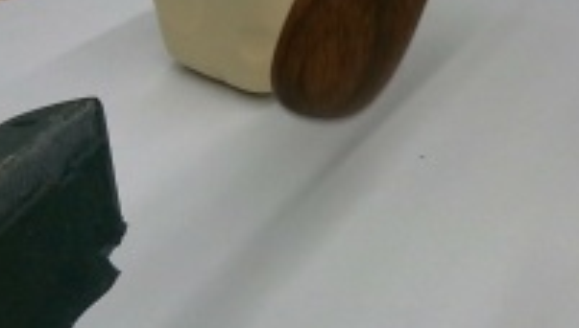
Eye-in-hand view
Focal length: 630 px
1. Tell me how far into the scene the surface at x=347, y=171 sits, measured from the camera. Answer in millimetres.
It's 275 mm away.
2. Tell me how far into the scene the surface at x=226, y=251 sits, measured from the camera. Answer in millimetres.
It's 245 mm away.
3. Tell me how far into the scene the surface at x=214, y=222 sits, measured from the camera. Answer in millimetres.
It's 257 mm away.
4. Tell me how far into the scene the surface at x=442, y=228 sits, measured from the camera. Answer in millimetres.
It's 244 mm away.
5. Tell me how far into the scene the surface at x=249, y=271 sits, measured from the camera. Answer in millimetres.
It's 237 mm away.
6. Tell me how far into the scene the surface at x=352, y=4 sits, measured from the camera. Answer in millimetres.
It's 105 mm away.
